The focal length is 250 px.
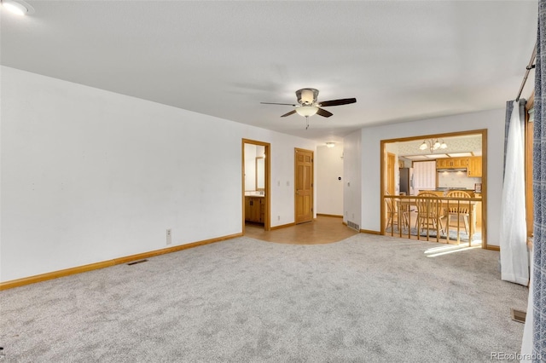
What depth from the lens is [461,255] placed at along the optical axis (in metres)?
4.18

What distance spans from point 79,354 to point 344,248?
3.87 m

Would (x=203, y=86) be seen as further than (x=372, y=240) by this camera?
No

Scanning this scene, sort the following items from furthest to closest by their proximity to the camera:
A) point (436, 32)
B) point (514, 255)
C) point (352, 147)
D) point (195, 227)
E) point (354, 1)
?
point (352, 147), point (195, 227), point (514, 255), point (436, 32), point (354, 1)

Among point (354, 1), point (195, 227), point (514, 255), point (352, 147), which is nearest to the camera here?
point (354, 1)

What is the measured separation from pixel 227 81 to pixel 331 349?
3.05 meters

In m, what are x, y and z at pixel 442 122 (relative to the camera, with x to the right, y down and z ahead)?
(3.39, -1.19, 5.07)

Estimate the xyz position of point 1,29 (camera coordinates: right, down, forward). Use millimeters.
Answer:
(-2346, -1315, 2189)

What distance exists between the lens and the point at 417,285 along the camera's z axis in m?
2.97

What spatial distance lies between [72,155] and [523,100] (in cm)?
588

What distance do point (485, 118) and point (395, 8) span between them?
4.05m

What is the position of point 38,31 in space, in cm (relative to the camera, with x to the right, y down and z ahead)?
(-204, -131, 221)

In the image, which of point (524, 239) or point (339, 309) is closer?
point (339, 309)

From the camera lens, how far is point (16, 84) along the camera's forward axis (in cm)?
297

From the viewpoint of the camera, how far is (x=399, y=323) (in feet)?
7.12

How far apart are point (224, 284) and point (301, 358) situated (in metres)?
1.47

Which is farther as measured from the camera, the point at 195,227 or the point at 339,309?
the point at 195,227

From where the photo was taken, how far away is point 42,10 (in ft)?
6.37

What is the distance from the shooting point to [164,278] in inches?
125

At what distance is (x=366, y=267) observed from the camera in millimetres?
3561

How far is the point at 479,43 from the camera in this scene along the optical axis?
236 cm

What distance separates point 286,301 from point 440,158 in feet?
33.0

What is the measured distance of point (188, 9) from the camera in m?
1.92
